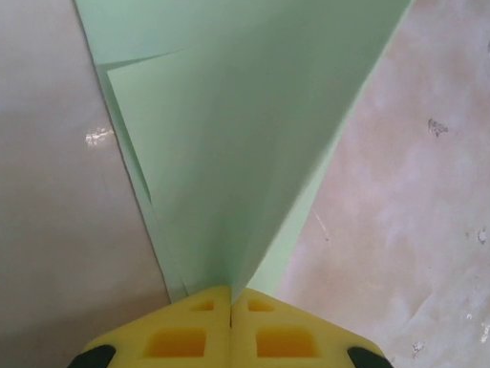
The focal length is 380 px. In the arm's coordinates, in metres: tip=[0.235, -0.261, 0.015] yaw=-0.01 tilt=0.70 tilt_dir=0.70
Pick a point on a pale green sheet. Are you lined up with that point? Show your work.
Pale green sheet: at (245, 99)
Going straight down, the gripper lands at: (224, 302)
Gap right in the picture ~ 0.005 m
Gap up in the picture ~ 0.052 m
Picture right, in the arm's axes = (cos(yaw), sin(yaw)) = (cos(-0.01), sin(-0.01)) = (1.000, -0.010)
Picture up, in the arm's axes = (-sin(yaw), cos(yaw)) = (0.010, 1.000)
Move = gap right * picture right + gap up * picture up = 0.005 * (1.000, -0.010) + 0.052 * (0.010, 1.000) = (0.006, 0.052) m
Goal = tip + move = (0.235, -0.261) + (0.006, 0.052) = (0.241, -0.209) m
Distance to move = sqrt(0.006**2 + 0.052**2) = 0.052 m
Lined up (within 0.02 m)? 0.052 >= 0.02, so no
